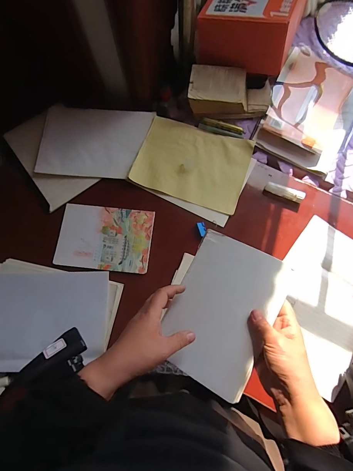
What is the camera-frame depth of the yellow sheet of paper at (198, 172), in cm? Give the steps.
Edge pixels: (142, 145), (245, 179)
Physical span across the view ≈ 25.3 cm
Span in pixels = sqrt((245 - 142)^2 + (179 - 145)^2) = 108 px
Focal length ≈ 270 px
Depth = focal length * physical span / span in pixels = 270 * 25.3 / 108 = 63.2 cm
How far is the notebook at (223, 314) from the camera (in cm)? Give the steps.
Edge pixels: (252, 247), (193, 379)
Physical span across the view ≈ 21.7 cm
Span in pixels = sqrt((252 - 193)^2 + (379 - 247)^2) = 145 px
Depth = focal length * physical span / span in pixels = 270 * 21.7 / 145 = 40.4 cm
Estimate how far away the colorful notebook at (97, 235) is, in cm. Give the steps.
Edge pixels: (59, 233), (151, 242)
Physical span across the view ≈ 20.3 cm
Span in pixels = sqrt((151 - 59)^2 + (242 - 233)^2) = 92 px
Depth = focal length * physical span / span in pixels = 270 * 20.3 / 92 = 59.6 cm
